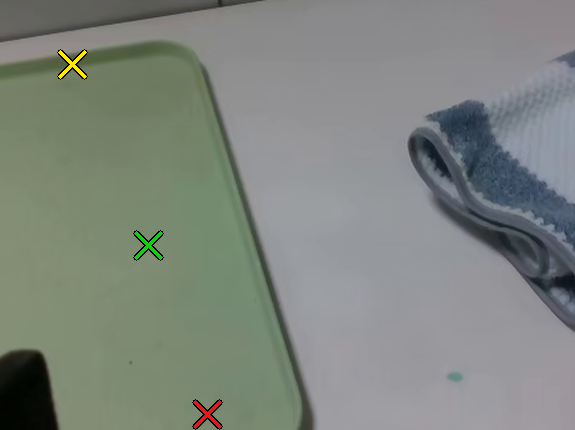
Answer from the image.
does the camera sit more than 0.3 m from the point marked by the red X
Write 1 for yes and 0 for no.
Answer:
1
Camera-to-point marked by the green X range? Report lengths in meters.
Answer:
Maybe 0.491 m.
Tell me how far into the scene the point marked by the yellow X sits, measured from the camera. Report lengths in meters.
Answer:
Around 0.614 m.
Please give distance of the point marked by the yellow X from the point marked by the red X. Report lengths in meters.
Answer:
My estimate is 0.330 m.
